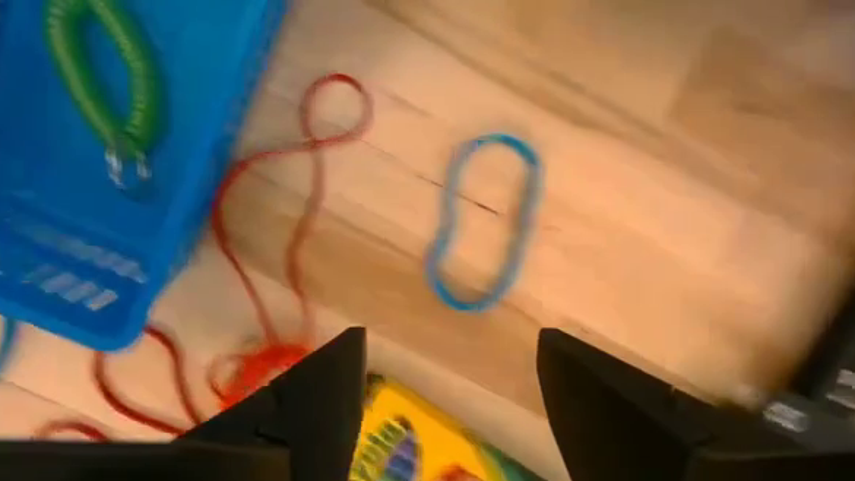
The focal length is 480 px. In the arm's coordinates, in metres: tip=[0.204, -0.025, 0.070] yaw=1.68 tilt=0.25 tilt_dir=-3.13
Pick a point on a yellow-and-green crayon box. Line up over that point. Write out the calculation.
Yellow-and-green crayon box: at (431, 480)
Spot straight below the gripper: (429, 287)
Gap right in the image: about 0.000 m
Gap up in the image: about -0.079 m
Image right, in the arm's axes = (cos(yaw), sin(yaw)) = (cos(1.68), sin(1.68)) = (-0.109, 0.994)
Image up, in the arm's axes = (-sin(yaw), cos(yaw)) = (-0.994, -0.109)
Move = gap right * image right + gap up * image up = 0.000 * (-0.109, 0.994) + (-0.079) * (-0.994, -0.109) = (0.079, 0.009) m
New position = tip + move = (0.204, -0.025) + (0.079, 0.009) = (0.283, -0.016) m
Distance to move = sqrt(0.079^2 + 0.009^2) = 0.080 m
Lined up already (within 0.02 m)? 0.080 >= 0.02, so no
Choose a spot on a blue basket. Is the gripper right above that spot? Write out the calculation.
Blue basket: at (65, 253)
Spot straight below the gripper: (429, 287)
Gap right in the image: about -0.129 m
Gap up in the image: about 0.016 m
Image right, in the arm's axes = (cos(yaw), sin(yaw)) = (cos(1.68), sin(1.68)) = (-0.109, 0.994)
Image up, in the arm's axes = (-sin(yaw), cos(yaw)) = (-0.994, -0.109)
Move = gap right * image right + gap up * image up = -0.129 * (-0.109, 0.994) + 0.016 * (-0.994, -0.109) = (-0.002, -0.130) m
New position = tip + move = (0.204, -0.025) + (-0.002, -0.130) = (0.202, -0.155) m
Distance to move = sqrt((-0.002)^2 + (-0.130)^2) = 0.130 m
Lined up (within 0.02 m)? 0.130 >= 0.02, so no
